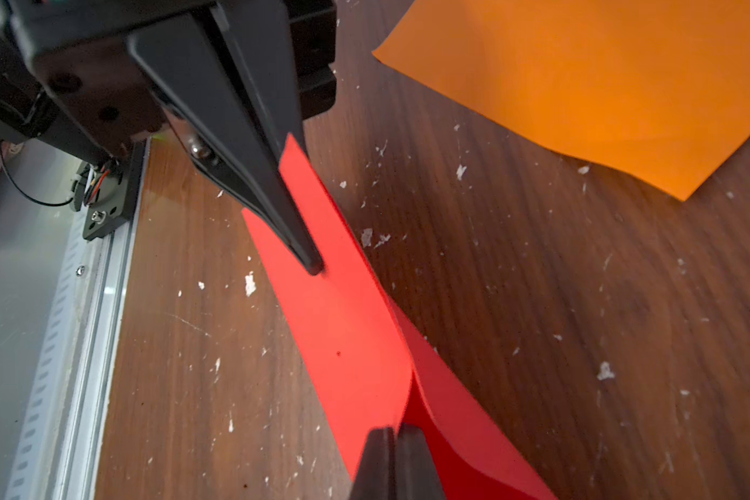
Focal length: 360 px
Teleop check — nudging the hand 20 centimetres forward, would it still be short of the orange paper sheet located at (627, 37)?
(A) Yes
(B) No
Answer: B
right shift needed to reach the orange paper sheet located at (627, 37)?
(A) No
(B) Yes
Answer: B
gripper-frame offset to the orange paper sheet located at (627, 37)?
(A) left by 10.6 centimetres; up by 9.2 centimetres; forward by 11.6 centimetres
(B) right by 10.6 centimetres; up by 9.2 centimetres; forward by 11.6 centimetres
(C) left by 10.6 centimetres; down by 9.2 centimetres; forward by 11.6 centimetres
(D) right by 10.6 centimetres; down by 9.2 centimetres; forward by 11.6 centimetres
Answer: B
